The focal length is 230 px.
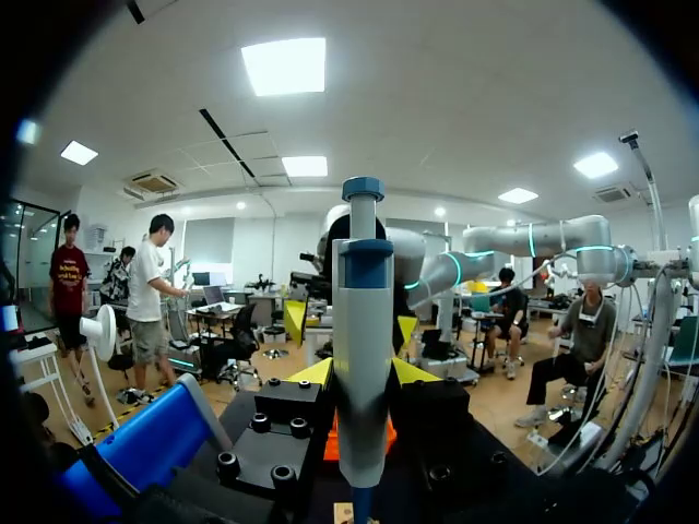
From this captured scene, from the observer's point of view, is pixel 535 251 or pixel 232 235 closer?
pixel 535 251

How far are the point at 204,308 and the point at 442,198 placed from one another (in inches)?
162.87

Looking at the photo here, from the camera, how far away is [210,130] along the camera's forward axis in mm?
1694

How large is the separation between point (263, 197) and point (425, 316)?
4.050 metres

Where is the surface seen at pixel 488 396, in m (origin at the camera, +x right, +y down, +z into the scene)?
(1.250, 1.205, 1.771)

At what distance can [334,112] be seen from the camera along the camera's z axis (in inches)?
70.77

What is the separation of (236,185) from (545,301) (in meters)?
5.223

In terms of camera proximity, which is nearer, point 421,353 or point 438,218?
point 421,353

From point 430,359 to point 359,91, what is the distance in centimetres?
254.8

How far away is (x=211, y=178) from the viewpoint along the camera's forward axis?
9.571 ft

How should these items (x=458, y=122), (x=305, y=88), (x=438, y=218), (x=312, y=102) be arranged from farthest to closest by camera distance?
(x=438, y=218)
(x=458, y=122)
(x=312, y=102)
(x=305, y=88)

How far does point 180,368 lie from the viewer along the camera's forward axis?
179.9 cm

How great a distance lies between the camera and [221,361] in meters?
2.159

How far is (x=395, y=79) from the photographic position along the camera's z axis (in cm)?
131.8

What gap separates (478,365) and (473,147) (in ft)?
8.671

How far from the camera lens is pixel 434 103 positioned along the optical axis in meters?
1.569

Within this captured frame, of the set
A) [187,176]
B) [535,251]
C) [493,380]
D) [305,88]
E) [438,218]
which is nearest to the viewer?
[535,251]

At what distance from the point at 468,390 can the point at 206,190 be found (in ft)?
16.272

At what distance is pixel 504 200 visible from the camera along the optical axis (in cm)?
388.7

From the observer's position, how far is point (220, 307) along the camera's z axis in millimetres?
2095

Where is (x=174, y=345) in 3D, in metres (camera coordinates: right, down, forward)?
(-2.074, 0.809, 1.875)

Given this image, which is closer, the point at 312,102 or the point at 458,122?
the point at 312,102

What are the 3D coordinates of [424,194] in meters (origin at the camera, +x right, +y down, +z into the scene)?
(1.162, -1.420, 3.933)
